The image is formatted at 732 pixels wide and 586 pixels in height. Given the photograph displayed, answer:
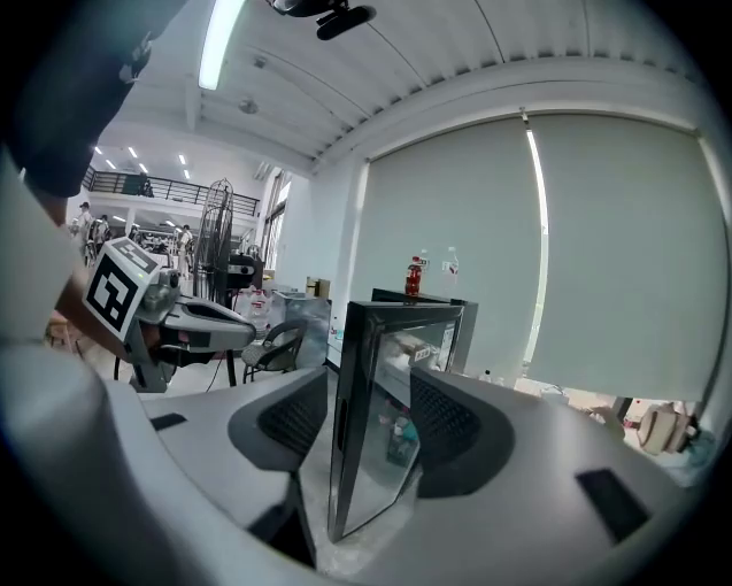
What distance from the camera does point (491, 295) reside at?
1025 millimetres

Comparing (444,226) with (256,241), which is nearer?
(444,226)

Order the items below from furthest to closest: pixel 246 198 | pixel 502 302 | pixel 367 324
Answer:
pixel 246 198
pixel 502 302
pixel 367 324

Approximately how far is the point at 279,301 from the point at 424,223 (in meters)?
1.59

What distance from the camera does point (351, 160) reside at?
1847 millimetres

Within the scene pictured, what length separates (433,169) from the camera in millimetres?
1310

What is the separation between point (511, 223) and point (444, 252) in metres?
0.54

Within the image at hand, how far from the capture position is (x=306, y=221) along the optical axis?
2604 mm

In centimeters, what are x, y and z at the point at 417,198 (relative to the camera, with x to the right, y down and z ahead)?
(47.3, -87.0, 144.2)

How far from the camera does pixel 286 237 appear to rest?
3249 mm

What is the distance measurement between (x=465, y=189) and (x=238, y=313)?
110.13 inches

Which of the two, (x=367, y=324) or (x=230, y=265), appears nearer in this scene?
(x=367, y=324)

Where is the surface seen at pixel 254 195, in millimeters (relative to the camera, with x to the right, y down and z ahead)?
(-4723, -4060, 6058)

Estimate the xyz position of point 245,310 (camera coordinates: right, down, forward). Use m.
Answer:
(-1.535, 0.234, 1.972)

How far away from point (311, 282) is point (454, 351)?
6.171 ft

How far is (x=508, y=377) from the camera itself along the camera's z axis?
897mm

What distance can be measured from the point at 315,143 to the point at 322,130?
0.31 m

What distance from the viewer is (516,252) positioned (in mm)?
902

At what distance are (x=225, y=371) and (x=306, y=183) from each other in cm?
312.0

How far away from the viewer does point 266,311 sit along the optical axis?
2026 mm

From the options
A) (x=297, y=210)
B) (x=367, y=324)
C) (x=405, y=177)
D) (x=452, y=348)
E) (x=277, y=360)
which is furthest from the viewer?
(x=297, y=210)

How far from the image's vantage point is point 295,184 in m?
3.16

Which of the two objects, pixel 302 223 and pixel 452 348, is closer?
pixel 452 348
